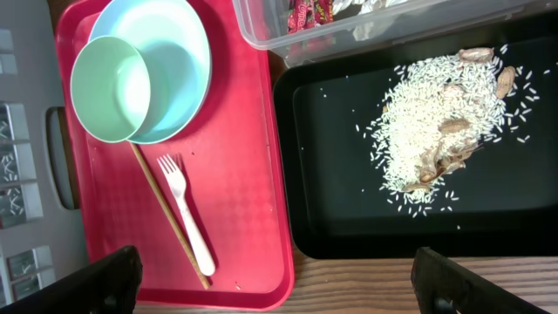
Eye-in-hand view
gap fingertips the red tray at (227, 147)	250 mm
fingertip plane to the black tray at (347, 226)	171 mm
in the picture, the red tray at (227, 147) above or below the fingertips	Above
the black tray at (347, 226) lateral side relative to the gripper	Right
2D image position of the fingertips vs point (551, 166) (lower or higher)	Lower
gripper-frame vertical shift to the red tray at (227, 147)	58 mm down
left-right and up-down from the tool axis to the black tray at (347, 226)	74 mm to the right; 121 mm down
